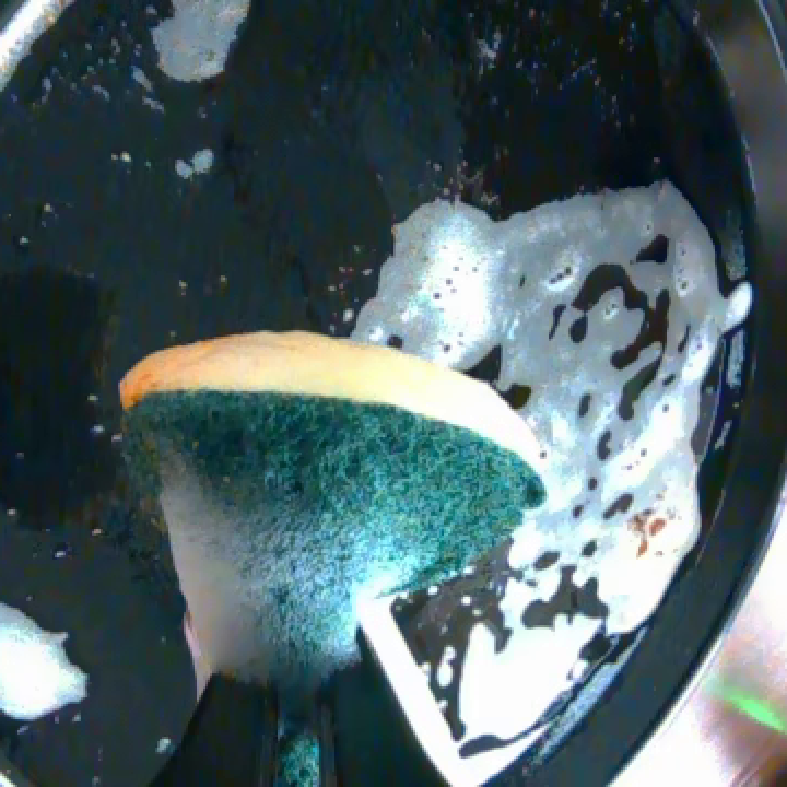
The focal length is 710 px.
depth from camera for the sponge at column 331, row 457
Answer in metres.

That's 0.073 metres.

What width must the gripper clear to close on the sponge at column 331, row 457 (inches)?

Best guess: 1.5 inches.

